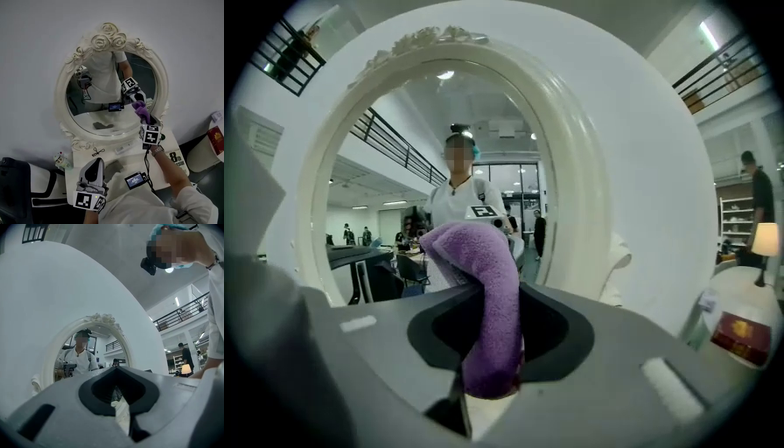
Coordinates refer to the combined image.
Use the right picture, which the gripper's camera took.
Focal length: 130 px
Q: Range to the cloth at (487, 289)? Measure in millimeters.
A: 92
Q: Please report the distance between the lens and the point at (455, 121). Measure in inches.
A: 156.4
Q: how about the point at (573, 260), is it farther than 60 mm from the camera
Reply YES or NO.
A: YES
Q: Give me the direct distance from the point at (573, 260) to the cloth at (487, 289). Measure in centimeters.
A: 8.7
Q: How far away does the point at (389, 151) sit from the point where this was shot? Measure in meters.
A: 2.480
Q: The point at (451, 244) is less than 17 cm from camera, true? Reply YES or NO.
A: YES
